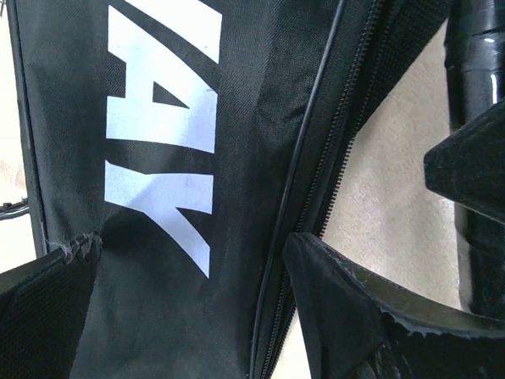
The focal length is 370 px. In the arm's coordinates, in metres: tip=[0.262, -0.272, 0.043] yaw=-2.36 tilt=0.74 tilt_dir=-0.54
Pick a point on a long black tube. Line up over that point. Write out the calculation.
Long black tube: at (502, 46)
Spot straight below the gripper: (203, 240)
Gap right in the picture ~ 0.088 m
Gap up in the picture ~ 0.066 m
Picture right, in the arm's axes = (cos(yaw), sin(yaw)) = (cos(-2.36), sin(-2.36)) = (-0.710, -0.704)
Picture up, in the arm's axes = (-sin(yaw), cos(yaw)) = (0.704, -0.710)
Move = gap right * picture right + gap up * picture up = 0.088 * (-0.710, -0.704) + 0.066 * (0.704, -0.710) = (-0.016, -0.109) m
New position = tip + move = (0.262, -0.272) + (-0.016, -0.109) = (0.246, -0.381) m
Distance to move = sqrt((-0.016)**2 + (-0.109)**2) = 0.110 m
Already lined up (within 0.02 m)? 0.110 >= 0.02, so no
